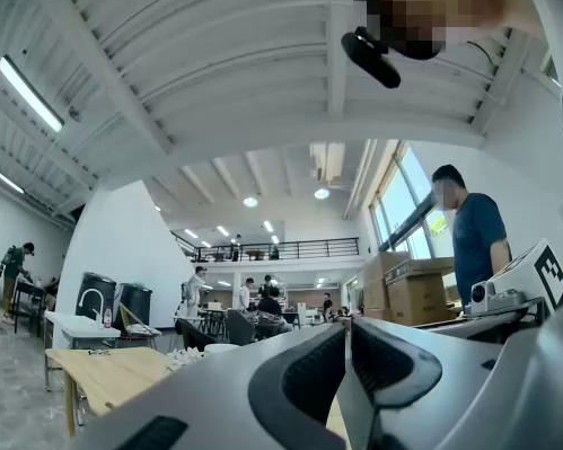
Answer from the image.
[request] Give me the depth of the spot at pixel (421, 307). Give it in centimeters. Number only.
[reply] 107.5
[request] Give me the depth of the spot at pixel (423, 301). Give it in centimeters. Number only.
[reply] 108.9
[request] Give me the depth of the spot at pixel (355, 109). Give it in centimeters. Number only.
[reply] 102.4
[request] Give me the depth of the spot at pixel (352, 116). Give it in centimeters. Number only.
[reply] 102.4
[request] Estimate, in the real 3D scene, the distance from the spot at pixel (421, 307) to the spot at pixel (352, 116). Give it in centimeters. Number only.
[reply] 152.1
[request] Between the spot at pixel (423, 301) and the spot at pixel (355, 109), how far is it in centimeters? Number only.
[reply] 153.7
